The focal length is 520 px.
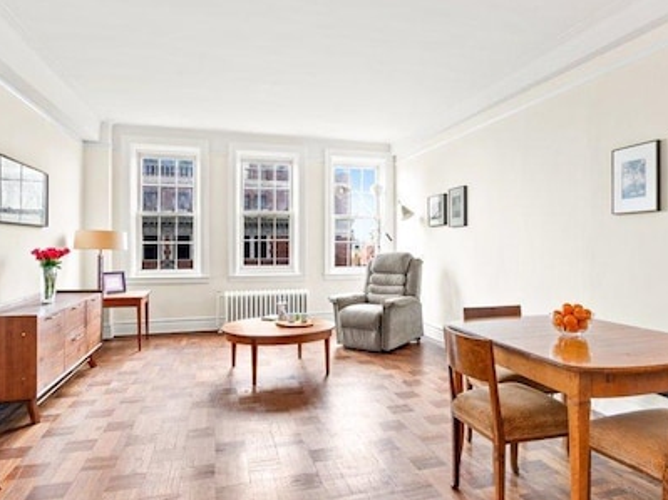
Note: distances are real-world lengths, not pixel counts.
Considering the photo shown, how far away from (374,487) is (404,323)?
3363 mm

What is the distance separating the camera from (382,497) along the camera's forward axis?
2.47 m

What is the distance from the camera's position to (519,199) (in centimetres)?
467

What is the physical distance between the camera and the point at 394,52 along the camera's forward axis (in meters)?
4.27

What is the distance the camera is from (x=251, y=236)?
753 centimetres

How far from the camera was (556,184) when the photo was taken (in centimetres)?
416

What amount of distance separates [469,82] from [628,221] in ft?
7.16

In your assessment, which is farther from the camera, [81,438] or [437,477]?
[81,438]

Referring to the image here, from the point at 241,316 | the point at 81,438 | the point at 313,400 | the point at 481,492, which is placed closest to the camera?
the point at 481,492

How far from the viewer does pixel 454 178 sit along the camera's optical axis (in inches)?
234

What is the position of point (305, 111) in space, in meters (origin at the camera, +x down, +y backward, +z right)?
(-1.60, -6.13, -0.31)

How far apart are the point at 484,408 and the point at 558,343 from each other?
1.48 feet

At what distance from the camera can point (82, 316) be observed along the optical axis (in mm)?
4718

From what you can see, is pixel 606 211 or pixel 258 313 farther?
pixel 258 313

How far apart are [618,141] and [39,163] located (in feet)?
16.5

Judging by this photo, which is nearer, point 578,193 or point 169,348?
point 578,193

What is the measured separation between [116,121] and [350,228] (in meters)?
3.37

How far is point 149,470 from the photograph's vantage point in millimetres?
2877

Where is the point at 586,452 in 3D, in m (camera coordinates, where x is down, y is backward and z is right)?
(0.78, -1.88, 0.97)

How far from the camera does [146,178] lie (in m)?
7.28

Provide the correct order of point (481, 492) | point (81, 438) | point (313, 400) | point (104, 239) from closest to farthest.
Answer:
point (481, 492)
point (81, 438)
point (313, 400)
point (104, 239)

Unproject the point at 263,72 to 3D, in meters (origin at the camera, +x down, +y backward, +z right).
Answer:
(-1.60, -4.86, -0.62)

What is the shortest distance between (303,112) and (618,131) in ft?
12.0
